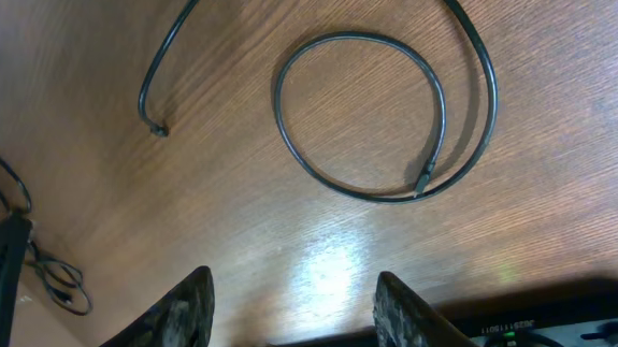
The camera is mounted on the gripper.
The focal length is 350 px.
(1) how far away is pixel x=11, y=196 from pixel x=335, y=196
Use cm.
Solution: ~69.2 cm.
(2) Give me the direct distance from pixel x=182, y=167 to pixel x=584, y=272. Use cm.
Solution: ~39.6 cm.
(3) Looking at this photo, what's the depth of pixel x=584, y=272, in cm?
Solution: ~28.0 cm.
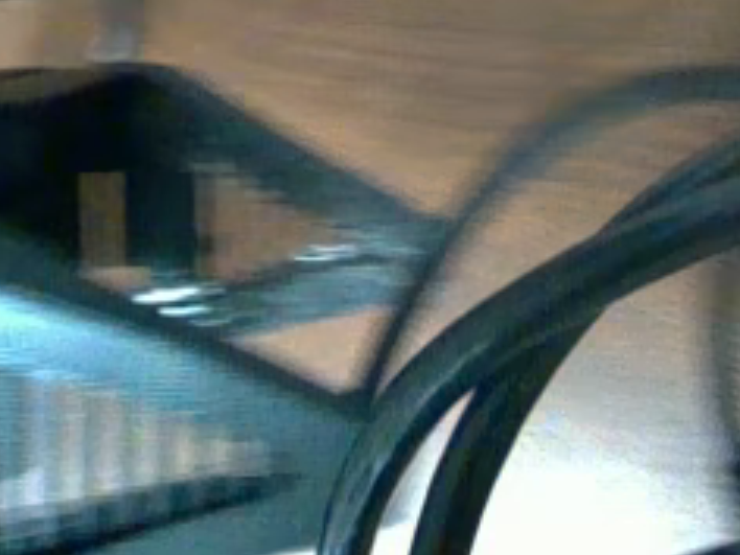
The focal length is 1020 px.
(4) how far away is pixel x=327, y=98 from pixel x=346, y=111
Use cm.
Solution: ~1.7 cm.
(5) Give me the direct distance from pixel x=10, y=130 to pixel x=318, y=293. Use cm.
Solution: ~7.7 cm.
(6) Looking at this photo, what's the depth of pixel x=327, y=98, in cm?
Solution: ~39.0 cm.
